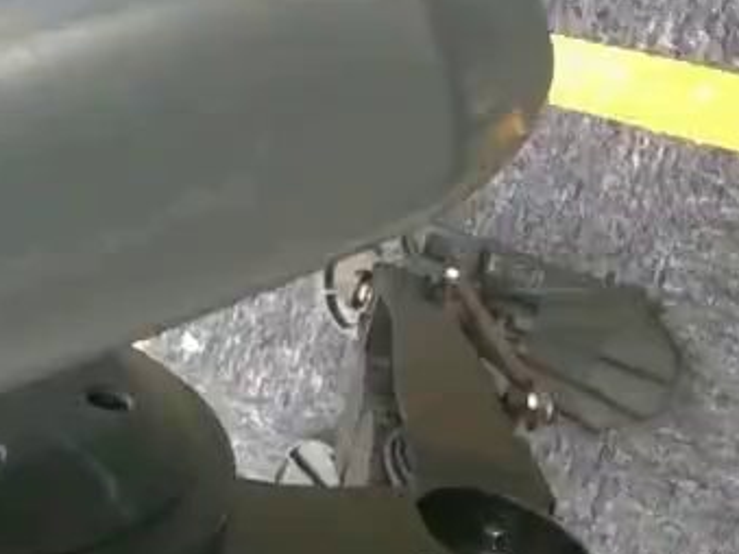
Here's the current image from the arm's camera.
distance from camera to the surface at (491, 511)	30.0 centimeters
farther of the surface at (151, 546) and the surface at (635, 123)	the surface at (635, 123)
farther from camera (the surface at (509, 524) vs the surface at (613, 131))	the surface at (613, 131)
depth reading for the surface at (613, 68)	60.1 centimeters
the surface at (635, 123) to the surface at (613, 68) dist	3.7 centimeters
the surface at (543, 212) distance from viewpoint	63.2 centimeters
